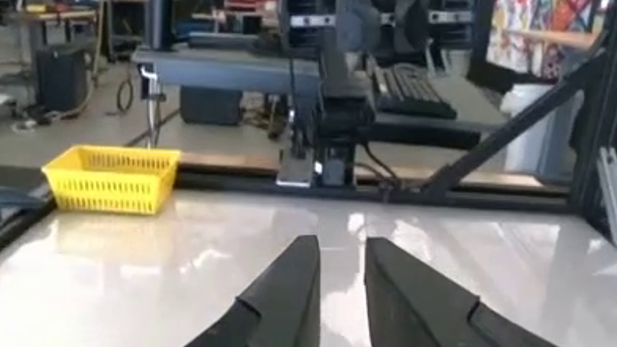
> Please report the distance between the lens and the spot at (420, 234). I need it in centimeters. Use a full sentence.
The camera sees the spot at (420, 234) at a depth of 64.8 centimeters.
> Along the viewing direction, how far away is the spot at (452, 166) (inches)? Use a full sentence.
In this image, the depth of the spot at (452, 166) is roughly 28.2 inches.
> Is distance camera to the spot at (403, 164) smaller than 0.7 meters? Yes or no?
No.
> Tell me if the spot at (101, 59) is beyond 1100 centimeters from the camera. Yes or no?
No.
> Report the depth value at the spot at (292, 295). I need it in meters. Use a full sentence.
Measured from the camera, the spot at (292, 295) is 0.076 meters away.
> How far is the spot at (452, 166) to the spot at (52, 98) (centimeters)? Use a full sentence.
The Euclidean distance from the spot at (452, 166) to the spot at (52, 98) measures 404.9 centimeters.
